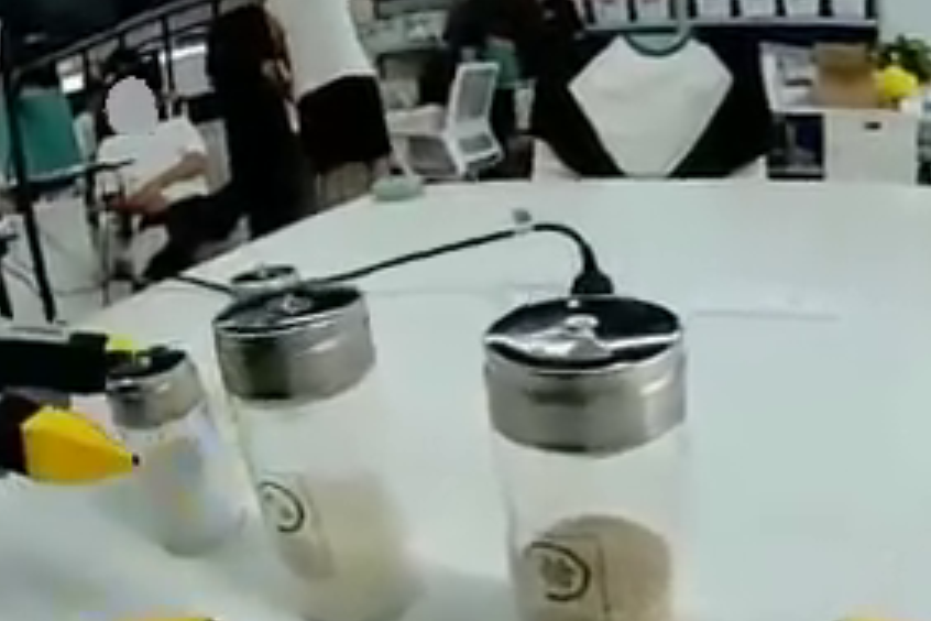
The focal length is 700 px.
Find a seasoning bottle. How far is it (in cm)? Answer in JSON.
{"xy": [582, 371], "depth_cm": 16.2}
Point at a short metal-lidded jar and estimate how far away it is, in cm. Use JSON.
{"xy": [179, 493], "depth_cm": 27.3}
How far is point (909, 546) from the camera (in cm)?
24.7
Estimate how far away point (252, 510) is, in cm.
32.0
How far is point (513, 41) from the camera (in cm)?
369.0
